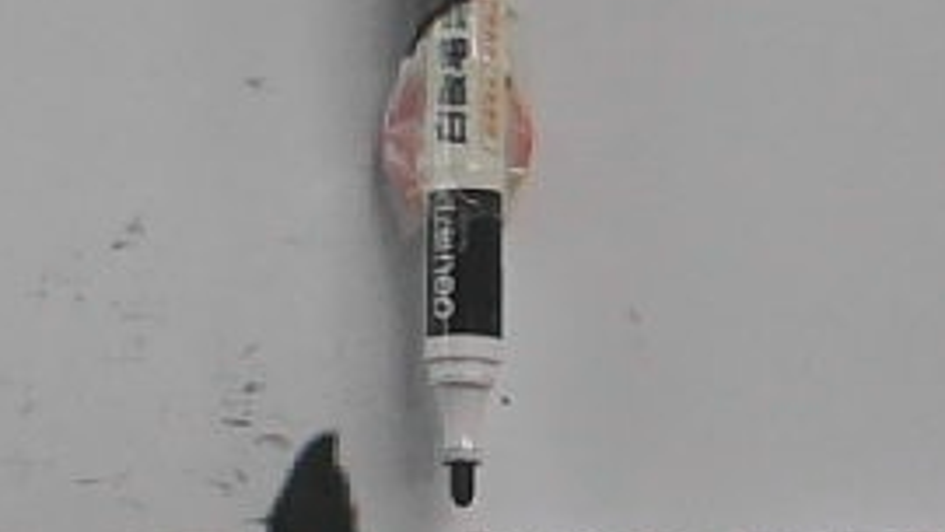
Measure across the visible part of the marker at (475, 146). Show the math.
Physical size ≈ 1.8 cm
Endpoints: (419, 147), (513, 146)
Size in the image = √((513 − 419)² + (147 − 146)²) = 94 px
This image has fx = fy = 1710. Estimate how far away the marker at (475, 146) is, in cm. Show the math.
Depth = focal length × physical size / size in the image = 1710 × 1.8 / 94 = 32.7 cm
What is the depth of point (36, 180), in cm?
34.7
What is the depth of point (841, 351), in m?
0.334
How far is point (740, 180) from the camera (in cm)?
34.2
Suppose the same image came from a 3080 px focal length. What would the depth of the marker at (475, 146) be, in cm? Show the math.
Depth = focal length × physical size / size in the image = 3080 × 1.8 / 94 = 59.0 cm
